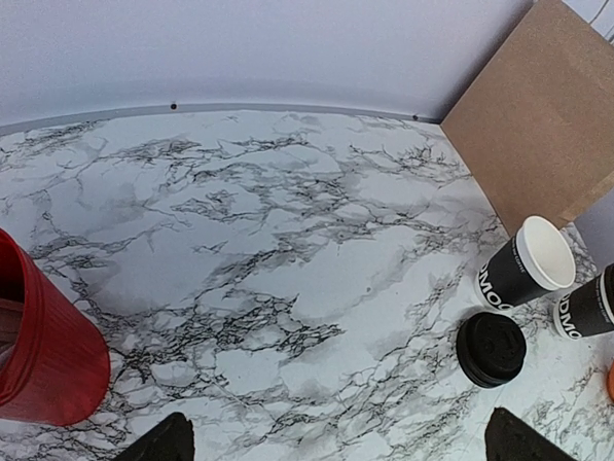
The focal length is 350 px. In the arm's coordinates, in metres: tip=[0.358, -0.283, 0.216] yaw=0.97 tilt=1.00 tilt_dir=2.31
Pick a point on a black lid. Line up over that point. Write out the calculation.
Black lid: at (490, 339)
Spot straight below the gripper: (259, 435)
Error right in the picture ≈ 0.238 m
Error up in the picture ≈ 0.093 m
Picture right, in the arm's axes = (cos(yaw), sin(yaw)) = (cos(0.97), sin(0.97)) = (0.565, 0.825)
Picture up, in the arm's axes = (-sin(yaw), cos(yaw)) = (-0.825, 0.565)
Move = error right * picture right + error up * picture up = 0.238 * (0.565, 0.825) + 0.093 * (-0.825, 0.565) = (0.058, 0.249) m
New position = tip + move = (0.358, -0.283) + (0.058, 0.249) = (0.416, -0.034) m
Distance to move = sqrt(0.058^2 + 0.249^2) = 0.256 m
Lined up before the move (within 0.02 m)? 0.256 >= 0.02, so no
